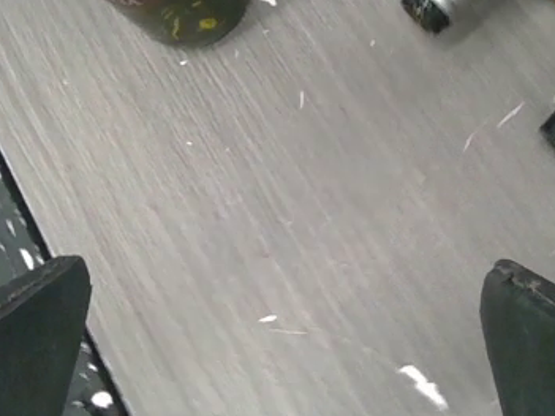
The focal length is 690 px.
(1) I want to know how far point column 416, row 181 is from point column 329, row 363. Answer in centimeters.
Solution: Around 10.8 cm
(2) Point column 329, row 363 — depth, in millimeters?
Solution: Around 367 mm
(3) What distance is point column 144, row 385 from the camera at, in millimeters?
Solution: Around 390 mm
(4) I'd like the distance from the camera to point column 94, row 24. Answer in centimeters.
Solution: Around 42.5 cm
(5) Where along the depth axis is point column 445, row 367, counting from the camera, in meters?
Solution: Around 0.353 m
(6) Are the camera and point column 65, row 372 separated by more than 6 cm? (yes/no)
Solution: Yes
